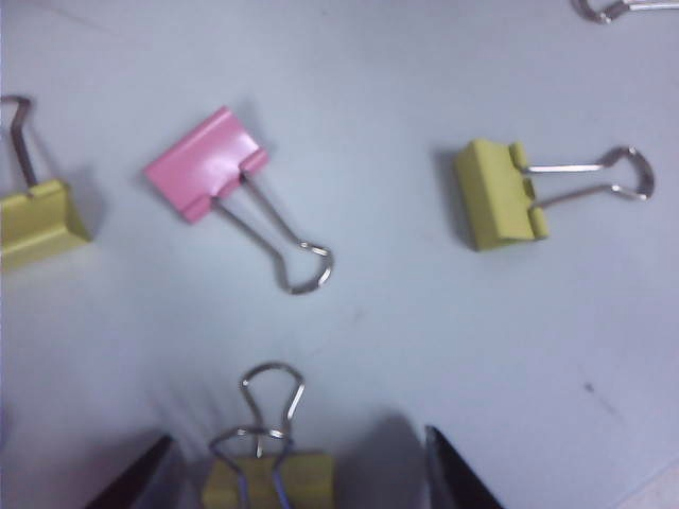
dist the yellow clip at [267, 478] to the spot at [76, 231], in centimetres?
approx. 6.9 centimetres
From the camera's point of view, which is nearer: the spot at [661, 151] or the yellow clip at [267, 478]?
the yellow clip at [267, 478]
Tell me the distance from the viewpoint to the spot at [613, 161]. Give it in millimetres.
approx. 119 millimetres
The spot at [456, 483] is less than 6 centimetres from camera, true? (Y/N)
N
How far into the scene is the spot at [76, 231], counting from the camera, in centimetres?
approx. 11.0 centimetres
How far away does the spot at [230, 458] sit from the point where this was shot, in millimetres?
approx. 101 millimetres
